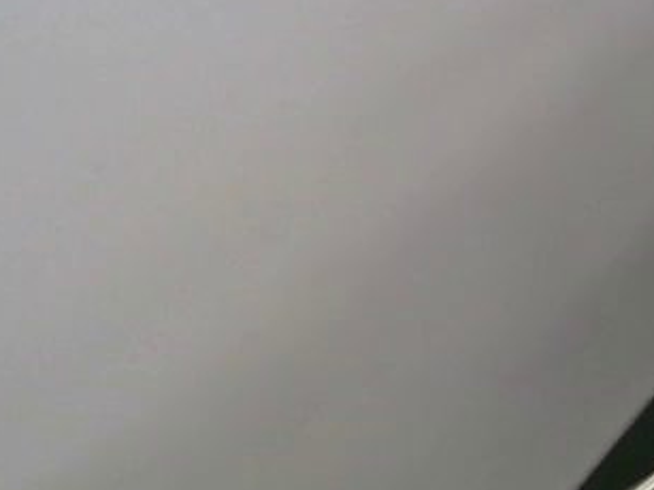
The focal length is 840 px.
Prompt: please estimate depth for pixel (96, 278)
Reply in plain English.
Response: The range from the camera to pixel (96, 278) is 38 cm.

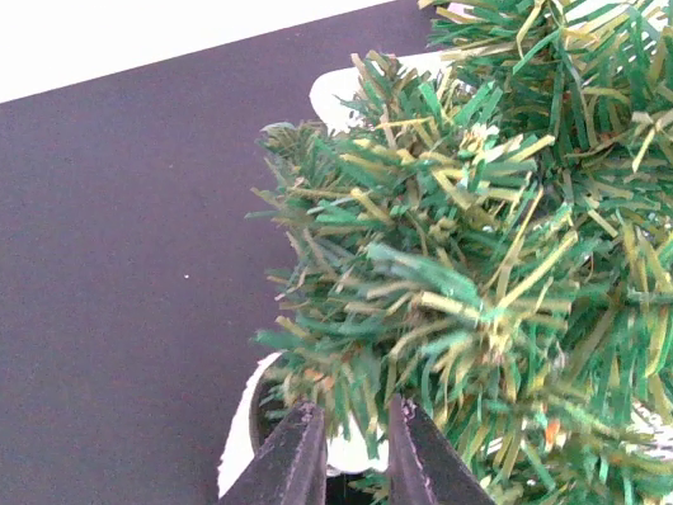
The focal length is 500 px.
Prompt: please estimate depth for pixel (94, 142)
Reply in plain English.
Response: The range from the camera to pixel (94, 142) is 40 cm.

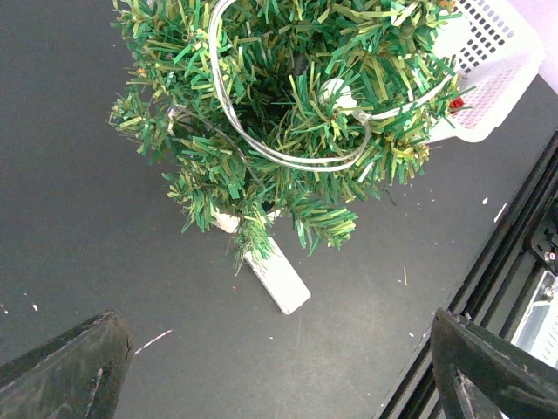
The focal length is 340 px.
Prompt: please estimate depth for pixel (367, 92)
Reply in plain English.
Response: The range from the camera to pixel (367, 92) is 16 cm.

